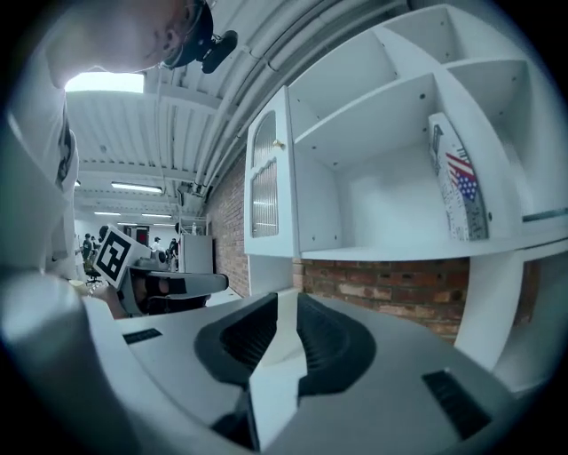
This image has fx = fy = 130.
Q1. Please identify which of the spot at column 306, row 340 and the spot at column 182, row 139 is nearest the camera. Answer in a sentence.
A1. The spot at column 306, row 340 is closer to the camera.

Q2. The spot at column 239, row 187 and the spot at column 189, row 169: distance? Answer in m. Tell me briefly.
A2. Approximately 2.02 m.

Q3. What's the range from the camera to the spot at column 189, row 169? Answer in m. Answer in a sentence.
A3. Its depth is about 2.50 m.

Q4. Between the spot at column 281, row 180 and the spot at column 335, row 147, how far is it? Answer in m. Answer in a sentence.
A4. I get 0.20 m.

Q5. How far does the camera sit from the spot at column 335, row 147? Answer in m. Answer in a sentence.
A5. Its depth is about 0.36 m.

